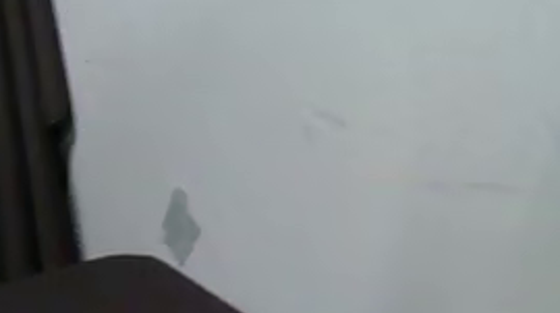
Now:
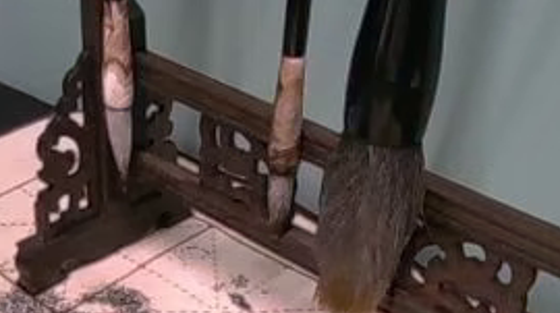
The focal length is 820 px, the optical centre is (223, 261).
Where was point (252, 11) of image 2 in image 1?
out of view
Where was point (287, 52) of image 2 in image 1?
out of view
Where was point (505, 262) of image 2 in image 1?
out of view
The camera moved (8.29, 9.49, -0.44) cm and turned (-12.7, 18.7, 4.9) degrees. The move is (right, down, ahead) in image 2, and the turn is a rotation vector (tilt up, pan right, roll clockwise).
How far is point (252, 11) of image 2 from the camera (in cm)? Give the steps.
Match in image 1: out of view, so can't triangulate
Depth by eye ≈ 41.2 cm
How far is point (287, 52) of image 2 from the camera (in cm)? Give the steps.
Match in image 1: out of view, so can't triangulate
Depth by eye ≈ 26.0 cm
